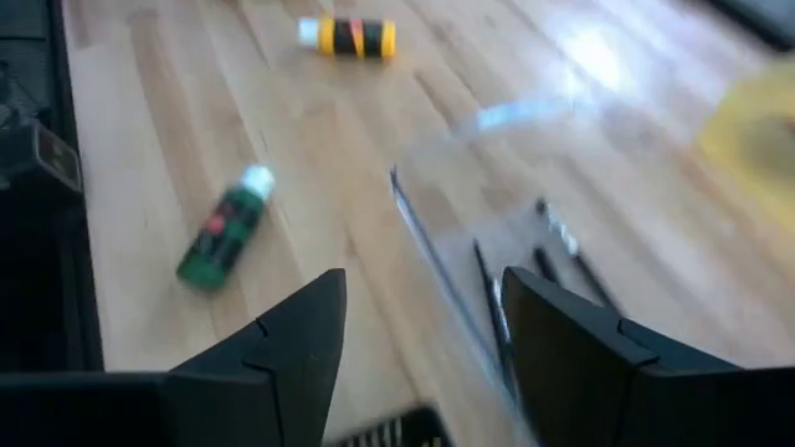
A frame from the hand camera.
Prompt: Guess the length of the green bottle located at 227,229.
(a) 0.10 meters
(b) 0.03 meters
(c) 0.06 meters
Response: (a)

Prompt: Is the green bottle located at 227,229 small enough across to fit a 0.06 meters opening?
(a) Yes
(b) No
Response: (a)

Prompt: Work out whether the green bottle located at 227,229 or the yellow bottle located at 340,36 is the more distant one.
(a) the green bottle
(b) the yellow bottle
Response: (b)

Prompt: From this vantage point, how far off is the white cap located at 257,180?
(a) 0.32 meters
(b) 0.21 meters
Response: (a)

